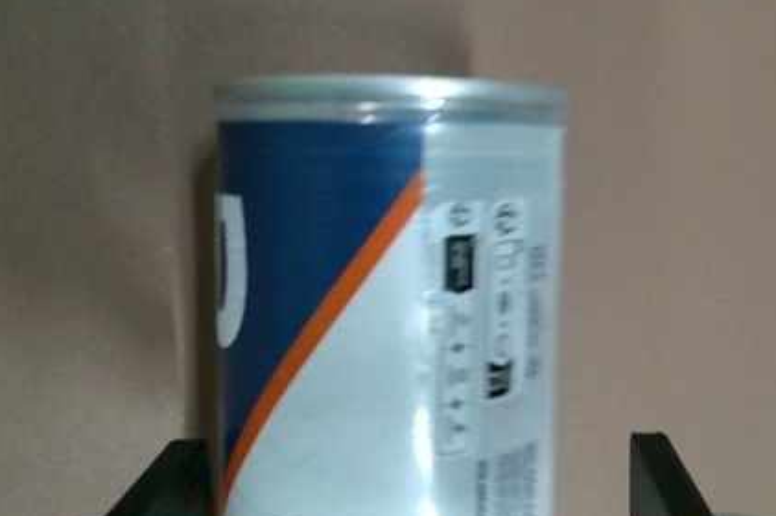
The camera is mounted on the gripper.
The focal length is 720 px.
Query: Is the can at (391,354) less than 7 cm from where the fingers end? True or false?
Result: True
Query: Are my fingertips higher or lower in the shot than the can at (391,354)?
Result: Lower
